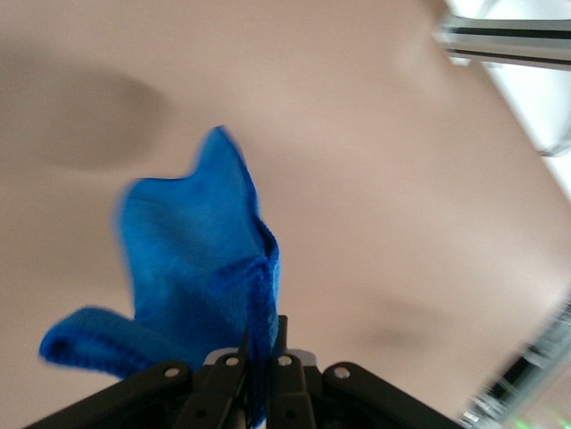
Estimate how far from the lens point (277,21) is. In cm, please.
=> It's 40.5 centimeters away.
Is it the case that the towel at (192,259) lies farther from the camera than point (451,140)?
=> No.
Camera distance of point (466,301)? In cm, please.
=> The camera is 87.4 centimeters from point (466,301).
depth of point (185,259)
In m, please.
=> Approximately 0.315 meters.
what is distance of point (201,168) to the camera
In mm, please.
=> It's 282 millimeters away.
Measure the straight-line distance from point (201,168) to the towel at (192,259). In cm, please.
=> approx 8.4 centimeters
